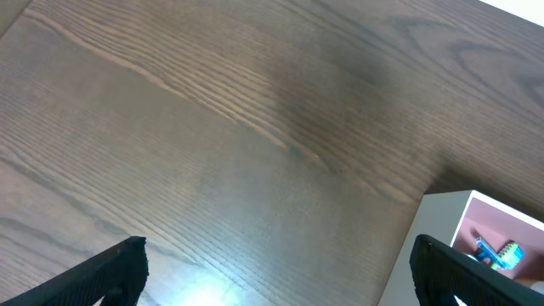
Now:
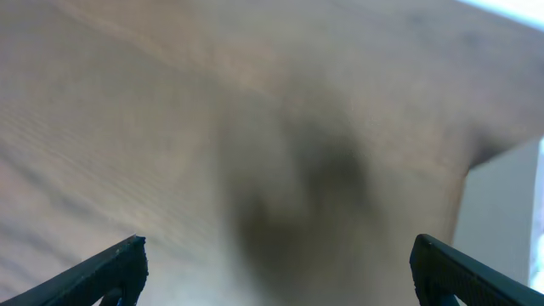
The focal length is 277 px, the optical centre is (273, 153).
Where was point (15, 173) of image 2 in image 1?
[69, 210]
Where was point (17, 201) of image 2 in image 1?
[75, 231]
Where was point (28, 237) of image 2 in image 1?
[88, 258]
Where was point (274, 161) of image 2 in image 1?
[259, 195]
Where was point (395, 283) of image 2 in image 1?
[345, 290]
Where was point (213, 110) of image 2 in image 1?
[210, 151]
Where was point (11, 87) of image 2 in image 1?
[50, 136]
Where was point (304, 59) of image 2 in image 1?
[288, 94]
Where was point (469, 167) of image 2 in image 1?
[424, 193]
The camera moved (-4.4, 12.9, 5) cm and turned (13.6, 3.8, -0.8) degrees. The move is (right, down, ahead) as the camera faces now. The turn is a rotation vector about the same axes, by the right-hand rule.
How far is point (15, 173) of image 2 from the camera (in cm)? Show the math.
In image 1: (69, 210)
Lens distortion: small
With the camera's turn undone = (69, 210) rotated by (-13.6, -3.8, 0.8) degrees = (18, 286)
Shift in y = 286 - 173 = 113 px
Pixels from centre = 286 - 153 = 133 px
Depth = (focal length * move down - pixels from centre * move ahead) / shift = (277 * 12.9 - 133 * 5) / 113 = (3573.3 - 665) / 113 = 2908.3 / 113 = 25.7 cm
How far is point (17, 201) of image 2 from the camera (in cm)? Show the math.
In image 1: (75, 231)
Lens distortion: small
With the camera's turn undone = (75, 231) rotated by (-13.6, -3.8, 0.8) degrees = (20, 312)
Shift in y = 312 - 201 = 111 px
Pixels from centre = 312 - 153 = 159 px
Depth = (focal length * move down - pixels from centre * move ahead) / shift = (277 * 12.9 - 159 * 5) / 111 = (3573.3 - 795) / 111 = 2778.3 / 111 = 25.0 cm
